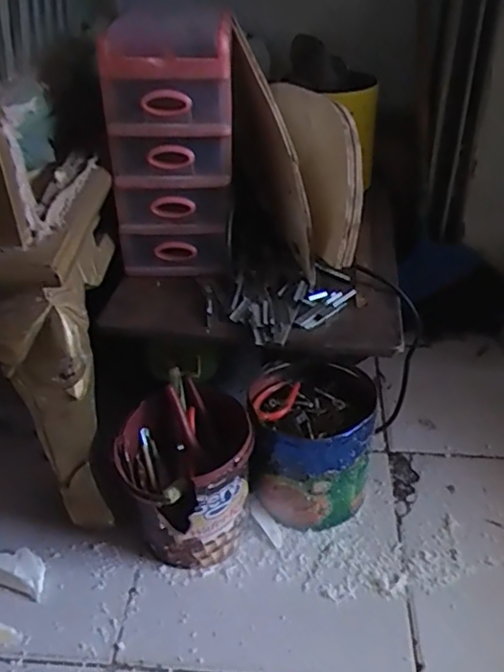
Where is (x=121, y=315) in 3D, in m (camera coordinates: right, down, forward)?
(-0.143, -0.022, 0.658)

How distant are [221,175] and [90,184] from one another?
14.2 cm

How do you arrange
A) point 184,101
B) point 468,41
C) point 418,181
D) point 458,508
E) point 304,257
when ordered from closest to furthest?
1. point 184,101
2. point 304,257
3. point 458,508
4. point 468,41
5. point 418,181

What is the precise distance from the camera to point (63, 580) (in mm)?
670

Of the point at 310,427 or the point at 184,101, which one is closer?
the point at 184,101

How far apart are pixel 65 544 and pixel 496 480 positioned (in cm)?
53.7

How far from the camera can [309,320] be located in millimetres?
647

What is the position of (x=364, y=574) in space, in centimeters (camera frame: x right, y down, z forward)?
(12.5, 26.4, 66.9)

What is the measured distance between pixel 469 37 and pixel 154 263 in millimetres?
550

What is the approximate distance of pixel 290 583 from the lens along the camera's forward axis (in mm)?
664

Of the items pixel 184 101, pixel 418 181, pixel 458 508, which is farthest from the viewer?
pixel 418 181

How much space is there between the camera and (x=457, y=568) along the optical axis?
0.67m

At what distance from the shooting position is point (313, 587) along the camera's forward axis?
2.165ft

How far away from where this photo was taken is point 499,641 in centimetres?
60.8

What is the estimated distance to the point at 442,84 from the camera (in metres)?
0.87

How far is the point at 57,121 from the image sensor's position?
63.9 cm

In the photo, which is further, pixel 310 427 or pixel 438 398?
pixel 438 398

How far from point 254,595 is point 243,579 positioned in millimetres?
22

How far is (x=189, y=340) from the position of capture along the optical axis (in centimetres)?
66.2

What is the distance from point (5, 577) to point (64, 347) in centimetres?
30.3

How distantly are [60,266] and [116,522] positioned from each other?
33.2 centimetres

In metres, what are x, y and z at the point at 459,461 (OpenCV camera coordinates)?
(0.276, 0.167, 0.795)
